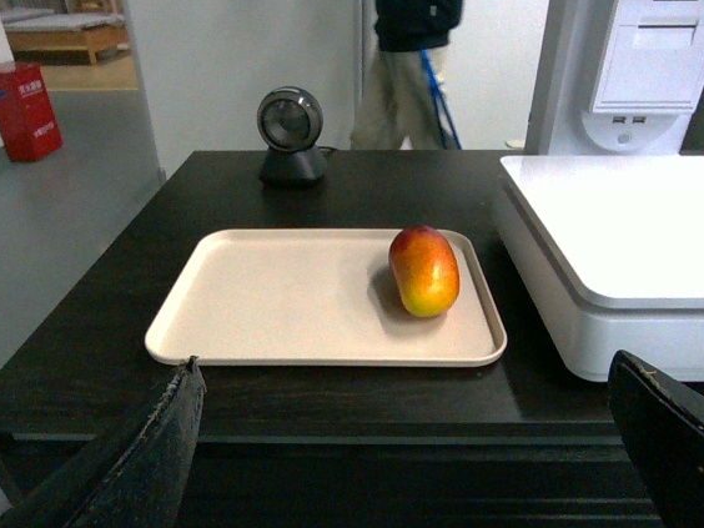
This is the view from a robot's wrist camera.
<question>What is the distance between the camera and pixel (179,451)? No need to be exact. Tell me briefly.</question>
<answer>About 0.09 metres from the camera.</answer>
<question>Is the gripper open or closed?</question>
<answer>The gripper is open</answer>
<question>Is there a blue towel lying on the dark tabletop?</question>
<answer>No, there is no blue towel on the tabletop.</answer>
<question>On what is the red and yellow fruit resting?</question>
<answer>On the beige tray</answer>
